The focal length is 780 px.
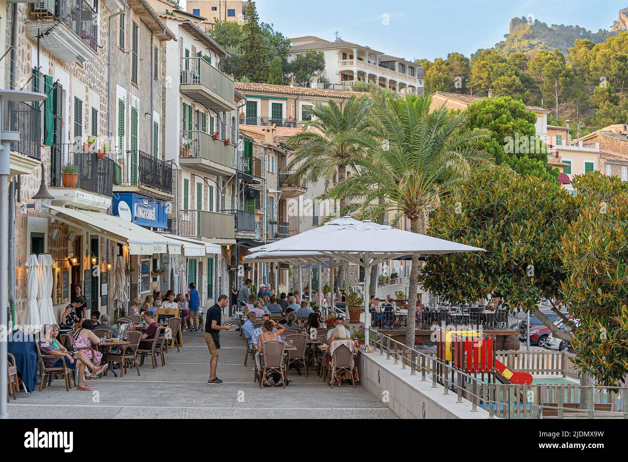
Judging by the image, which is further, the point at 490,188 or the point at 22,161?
the point at 490,188

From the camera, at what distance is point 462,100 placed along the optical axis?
7681 cm

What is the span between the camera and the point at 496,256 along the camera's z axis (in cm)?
1992

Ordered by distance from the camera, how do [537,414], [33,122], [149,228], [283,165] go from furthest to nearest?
[283,165]
[149,228]
[33,122]
[537,414]

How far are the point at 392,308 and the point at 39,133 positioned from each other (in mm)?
20748

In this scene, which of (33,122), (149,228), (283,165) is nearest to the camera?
(33,122)

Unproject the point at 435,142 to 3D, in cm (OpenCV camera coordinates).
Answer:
(421, -306, 2711)

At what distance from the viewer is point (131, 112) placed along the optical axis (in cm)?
2641

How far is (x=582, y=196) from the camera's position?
66.1 ft

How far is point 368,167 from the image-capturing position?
1080 inches

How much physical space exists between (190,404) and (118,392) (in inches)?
70.8

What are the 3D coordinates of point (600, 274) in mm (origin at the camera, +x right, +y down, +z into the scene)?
(4730, 714, 12891)

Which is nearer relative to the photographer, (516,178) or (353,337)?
(353,337)

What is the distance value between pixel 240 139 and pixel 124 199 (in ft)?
81.2

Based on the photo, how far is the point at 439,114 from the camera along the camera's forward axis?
27281 millimetres

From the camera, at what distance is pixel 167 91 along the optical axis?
107 ft

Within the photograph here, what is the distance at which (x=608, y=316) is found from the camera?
42.3 ft

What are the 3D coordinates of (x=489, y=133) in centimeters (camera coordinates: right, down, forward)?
(736, -408, 3272)

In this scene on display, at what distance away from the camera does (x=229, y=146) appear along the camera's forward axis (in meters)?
38.5

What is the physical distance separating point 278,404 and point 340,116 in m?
29.4

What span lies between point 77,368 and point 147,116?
16037 millimetres

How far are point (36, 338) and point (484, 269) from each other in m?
11.2

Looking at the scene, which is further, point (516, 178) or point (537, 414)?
point (516, 178)
